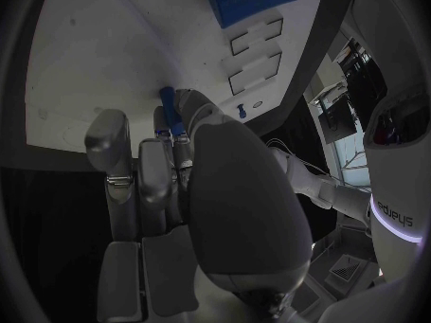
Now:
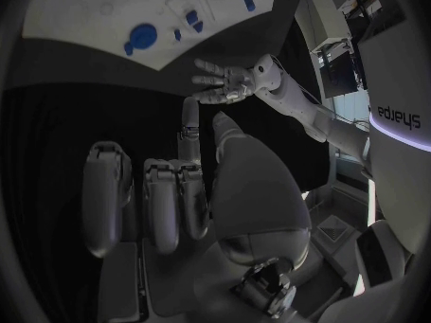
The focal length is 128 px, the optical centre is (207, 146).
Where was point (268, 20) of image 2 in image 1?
[276, 110]
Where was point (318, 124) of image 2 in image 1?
[324, 195]
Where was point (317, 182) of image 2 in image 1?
[326, 232]
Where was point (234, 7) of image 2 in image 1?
[247, 113]
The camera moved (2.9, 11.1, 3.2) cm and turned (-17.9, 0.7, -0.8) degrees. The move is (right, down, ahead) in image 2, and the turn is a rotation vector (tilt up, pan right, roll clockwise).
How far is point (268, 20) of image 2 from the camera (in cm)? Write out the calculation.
Same point in image 1: (276, 110)
Lens distortion: too large to triangulate
Depth ≈ 28.7 cm
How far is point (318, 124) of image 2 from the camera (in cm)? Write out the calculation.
Same point in image 1: (324, 195)
Lens distortion: too large to triangulate
Depth ≈ 38.9 cm
